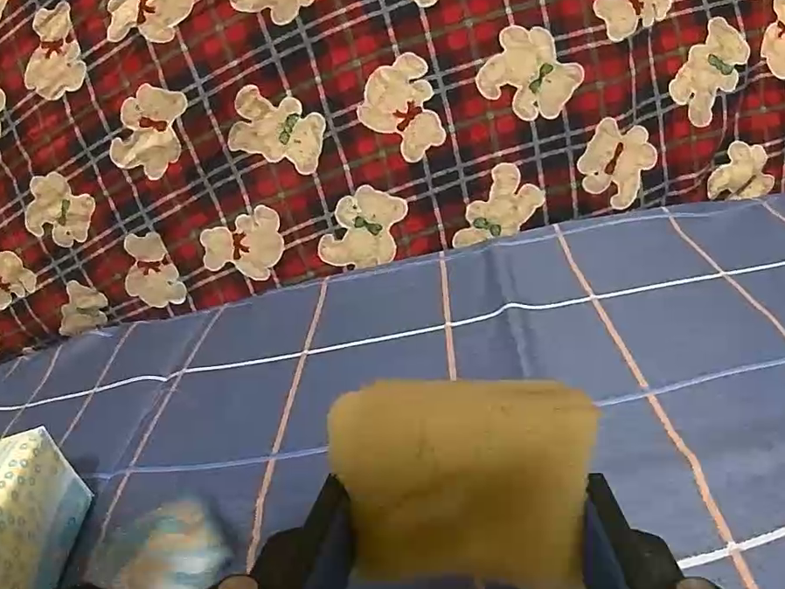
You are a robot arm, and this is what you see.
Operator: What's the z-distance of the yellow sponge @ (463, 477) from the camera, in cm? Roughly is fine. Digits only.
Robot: 10
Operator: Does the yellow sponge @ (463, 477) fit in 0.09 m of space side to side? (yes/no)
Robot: Yes.
